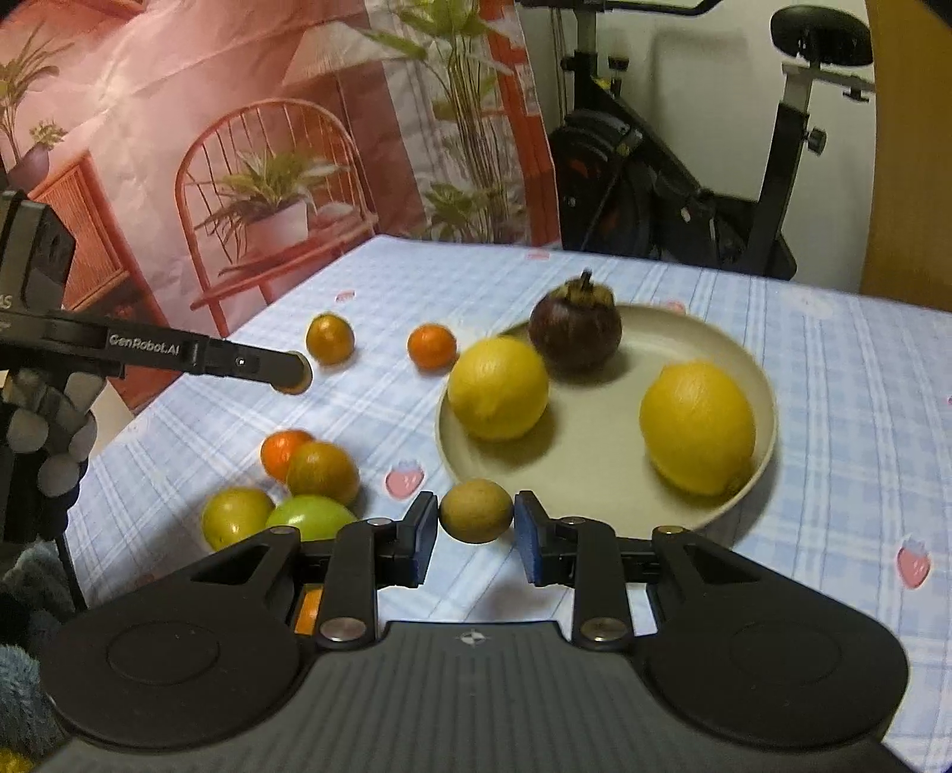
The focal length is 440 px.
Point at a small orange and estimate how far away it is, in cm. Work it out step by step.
Location: (431, 345)
Endpoints: (407, 346), (456, 346)
Span in pixels = 456 - 407 = 49 px
Actual span ~ 3.7 cm
Depth = focal length * actual span / span in pixels = 440 * 3.7 / 49 = 33.2 cm
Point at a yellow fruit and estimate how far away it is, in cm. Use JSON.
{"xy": [695, 417], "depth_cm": 17.5}
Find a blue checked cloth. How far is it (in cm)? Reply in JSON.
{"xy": [827, 540], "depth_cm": 15.7}
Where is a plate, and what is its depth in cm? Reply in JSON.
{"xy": [583, 460], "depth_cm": 23.5}
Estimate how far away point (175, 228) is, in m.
0.703
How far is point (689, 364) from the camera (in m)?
0.193
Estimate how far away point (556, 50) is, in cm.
114.6
